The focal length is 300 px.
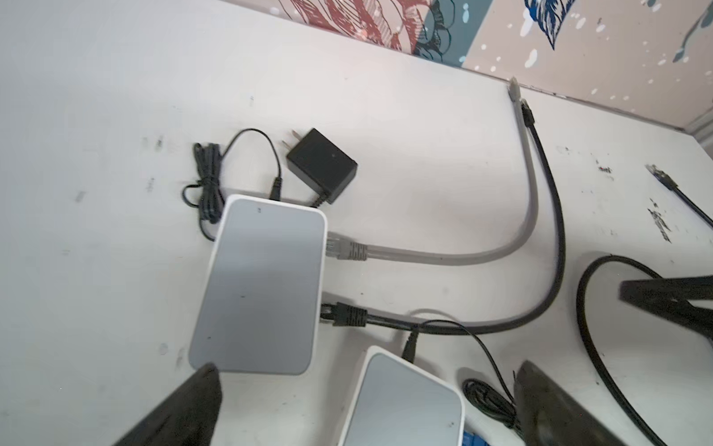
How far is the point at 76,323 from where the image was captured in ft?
0.577

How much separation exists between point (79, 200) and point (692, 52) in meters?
0.845

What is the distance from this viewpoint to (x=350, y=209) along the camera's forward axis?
261 mm

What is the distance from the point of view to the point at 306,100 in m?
0.309

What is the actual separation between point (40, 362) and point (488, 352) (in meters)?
0.277

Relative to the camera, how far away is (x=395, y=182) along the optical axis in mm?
291

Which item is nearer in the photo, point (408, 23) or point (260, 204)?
point (260, 204)

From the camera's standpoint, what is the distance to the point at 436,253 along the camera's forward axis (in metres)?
0.265

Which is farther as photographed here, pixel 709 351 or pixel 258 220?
pixel 709 351

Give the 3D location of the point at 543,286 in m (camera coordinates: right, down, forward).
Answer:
(0.177, 0.055, 0.282)

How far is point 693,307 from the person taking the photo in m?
0.158

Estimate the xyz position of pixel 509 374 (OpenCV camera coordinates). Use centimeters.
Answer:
(11.7, 10.7, 23.2)

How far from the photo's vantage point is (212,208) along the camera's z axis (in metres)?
0.215

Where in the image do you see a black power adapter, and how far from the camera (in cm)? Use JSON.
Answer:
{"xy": [322, 164], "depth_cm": 24.1}

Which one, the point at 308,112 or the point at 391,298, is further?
the point at 308,112

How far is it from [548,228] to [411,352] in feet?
0.731

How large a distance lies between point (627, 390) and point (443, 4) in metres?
0.459

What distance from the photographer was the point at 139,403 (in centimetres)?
16.8
